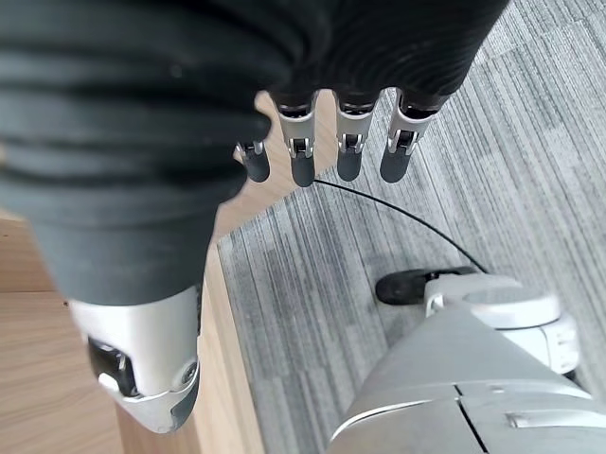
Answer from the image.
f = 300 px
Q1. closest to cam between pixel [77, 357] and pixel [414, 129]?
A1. pixel [414, 129]

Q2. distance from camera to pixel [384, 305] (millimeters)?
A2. 606 mm

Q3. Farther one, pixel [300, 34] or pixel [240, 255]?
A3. pixel [240, 255]

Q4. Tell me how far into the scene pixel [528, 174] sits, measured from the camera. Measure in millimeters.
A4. 536 mm

